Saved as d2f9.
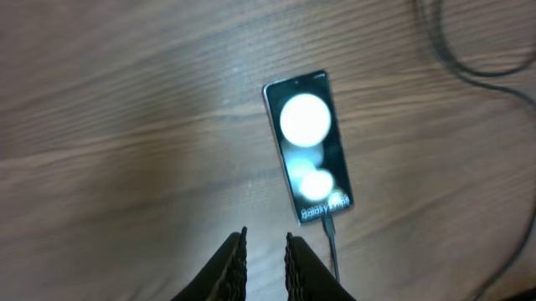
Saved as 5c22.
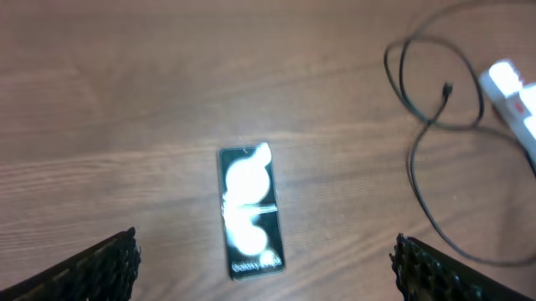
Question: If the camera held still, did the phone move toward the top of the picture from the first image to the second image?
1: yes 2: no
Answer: 2: no

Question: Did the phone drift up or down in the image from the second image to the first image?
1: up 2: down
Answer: 1: up

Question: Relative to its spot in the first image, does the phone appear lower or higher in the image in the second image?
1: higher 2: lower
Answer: 2: lower

